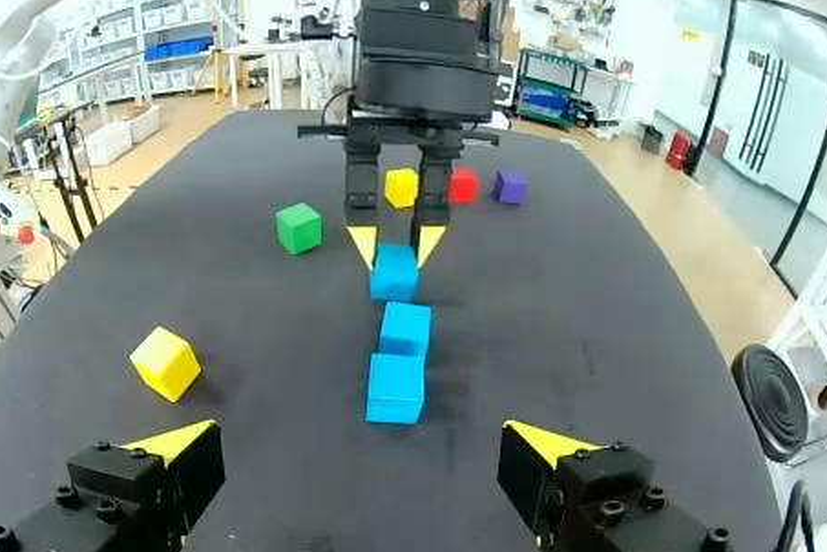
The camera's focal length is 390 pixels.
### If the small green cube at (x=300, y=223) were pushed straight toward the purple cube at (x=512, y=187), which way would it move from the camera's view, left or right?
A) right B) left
A)

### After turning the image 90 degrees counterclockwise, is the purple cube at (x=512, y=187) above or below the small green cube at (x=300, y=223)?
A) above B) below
A)

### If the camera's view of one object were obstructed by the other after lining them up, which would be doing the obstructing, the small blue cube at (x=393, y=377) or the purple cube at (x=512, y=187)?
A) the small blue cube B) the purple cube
A)

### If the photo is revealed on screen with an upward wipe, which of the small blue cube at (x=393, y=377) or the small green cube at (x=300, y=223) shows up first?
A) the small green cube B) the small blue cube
B)

